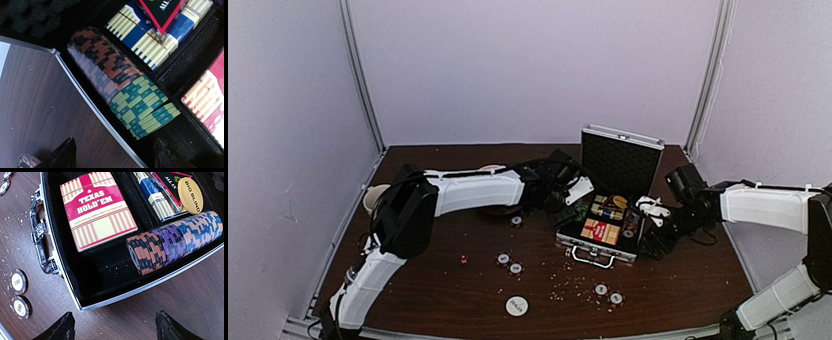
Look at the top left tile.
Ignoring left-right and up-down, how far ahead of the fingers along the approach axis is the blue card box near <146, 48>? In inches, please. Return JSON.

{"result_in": 1.7}

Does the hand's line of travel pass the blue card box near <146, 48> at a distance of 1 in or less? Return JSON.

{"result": false}

